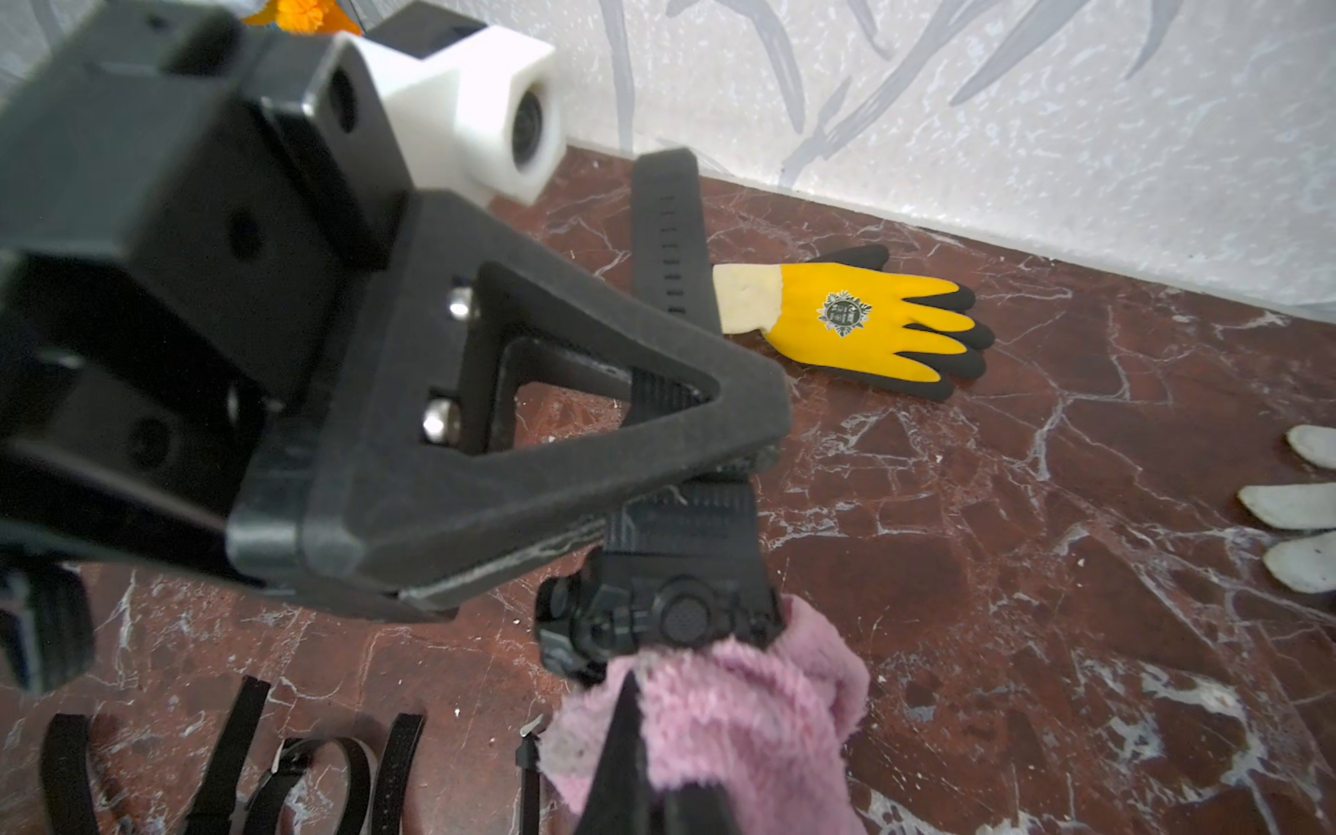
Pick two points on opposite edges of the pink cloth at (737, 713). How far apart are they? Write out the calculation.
Physical span ≈ 5.7 cm
Endpoints: (559, 709), (861, 717)
Span in the image = √((861 - 559)² + (717 - 709)²) = 302 px
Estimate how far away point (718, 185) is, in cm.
52.4
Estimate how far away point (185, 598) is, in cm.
34.3
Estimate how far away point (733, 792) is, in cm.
6.5
